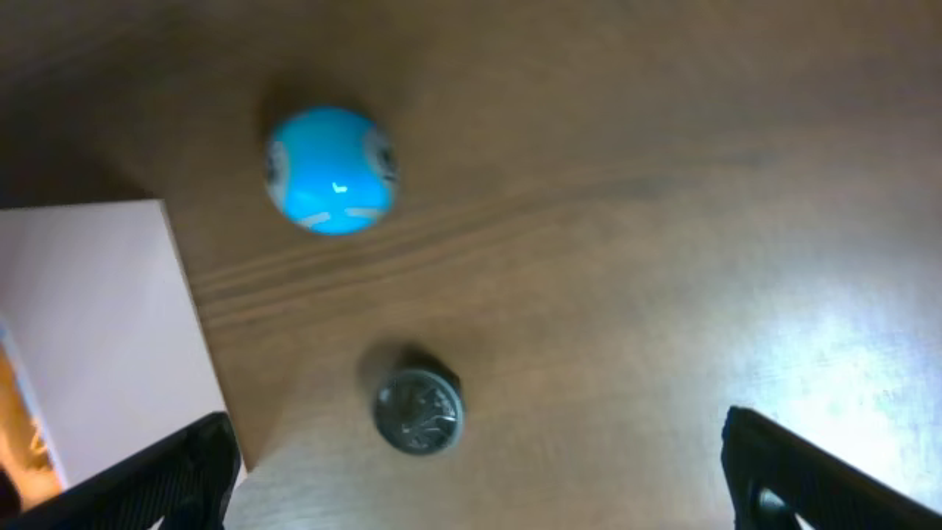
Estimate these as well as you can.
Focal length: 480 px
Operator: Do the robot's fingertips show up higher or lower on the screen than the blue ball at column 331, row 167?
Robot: lower
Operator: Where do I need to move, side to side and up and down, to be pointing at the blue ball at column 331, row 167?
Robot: left: 6.0 cm, up: 2.3 cm
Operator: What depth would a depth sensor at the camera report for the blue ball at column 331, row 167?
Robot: 20.9 cm
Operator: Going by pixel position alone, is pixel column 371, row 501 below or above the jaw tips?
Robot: below
